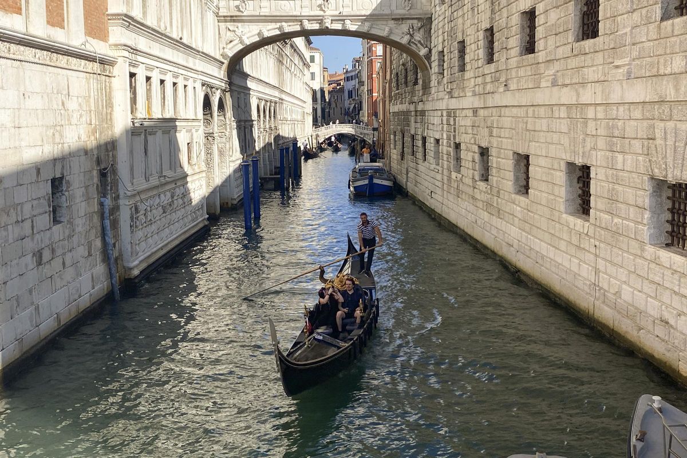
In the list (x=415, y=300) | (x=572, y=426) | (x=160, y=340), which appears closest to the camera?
(x=572, y=426)

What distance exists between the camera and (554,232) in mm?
12258

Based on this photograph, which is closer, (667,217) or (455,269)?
(667,217)

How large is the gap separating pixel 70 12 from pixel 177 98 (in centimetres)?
677

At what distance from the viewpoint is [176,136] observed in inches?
695

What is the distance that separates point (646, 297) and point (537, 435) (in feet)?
8.37

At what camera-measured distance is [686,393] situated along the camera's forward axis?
8.12 m

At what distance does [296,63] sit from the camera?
196 feet

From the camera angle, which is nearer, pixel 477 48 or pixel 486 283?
pixel 486 283

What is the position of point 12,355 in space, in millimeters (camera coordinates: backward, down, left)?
(-9000, 1505, 3942)

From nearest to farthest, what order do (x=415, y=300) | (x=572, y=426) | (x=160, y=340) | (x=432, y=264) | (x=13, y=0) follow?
(x=572, y=426) < (x=13, y=0) < (x=160, y=340) < (x=415, y=300) < (x=432, y=264)

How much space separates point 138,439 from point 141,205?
745 cm

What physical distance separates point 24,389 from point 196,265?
24.3 ft

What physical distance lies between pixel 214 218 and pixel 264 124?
15.1 m

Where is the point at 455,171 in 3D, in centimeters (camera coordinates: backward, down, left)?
(-2027, -154, -302)

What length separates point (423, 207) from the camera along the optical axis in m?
25.5

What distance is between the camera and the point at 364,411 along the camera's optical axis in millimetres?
8422

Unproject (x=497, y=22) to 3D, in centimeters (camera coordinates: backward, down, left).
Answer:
(-1588, -435, -325)

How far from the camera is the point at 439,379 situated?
30.4ft

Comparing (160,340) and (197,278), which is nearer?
(160,340)

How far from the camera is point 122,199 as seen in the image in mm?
13430

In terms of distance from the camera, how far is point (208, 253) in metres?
17.7

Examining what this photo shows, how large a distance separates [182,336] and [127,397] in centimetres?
240
